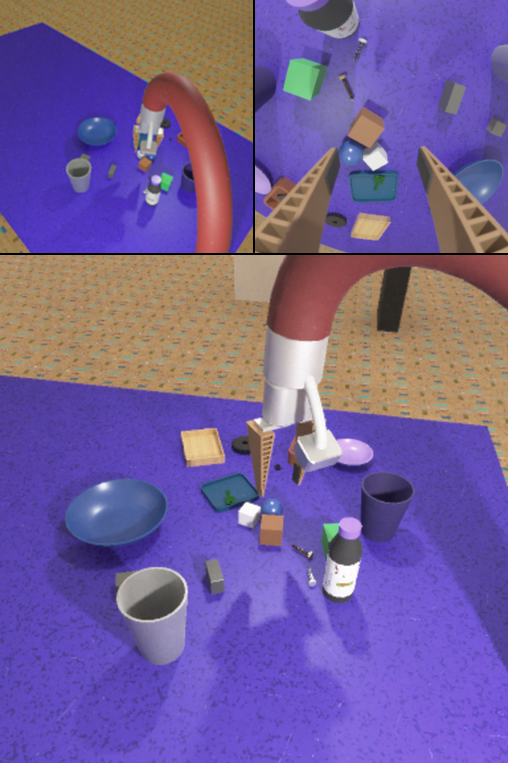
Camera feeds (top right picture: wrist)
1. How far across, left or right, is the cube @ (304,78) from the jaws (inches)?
My estimate is 3.6 in to the left.
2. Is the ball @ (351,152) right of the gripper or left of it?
Confirmed: left.
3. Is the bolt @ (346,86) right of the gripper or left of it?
Left.
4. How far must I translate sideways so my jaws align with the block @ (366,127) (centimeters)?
Best guess: 1.5 cm to the left.
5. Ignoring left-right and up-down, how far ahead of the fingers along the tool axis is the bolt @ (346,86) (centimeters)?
Around 12.8 cm to go.
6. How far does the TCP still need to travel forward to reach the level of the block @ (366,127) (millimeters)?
102 mm forward.
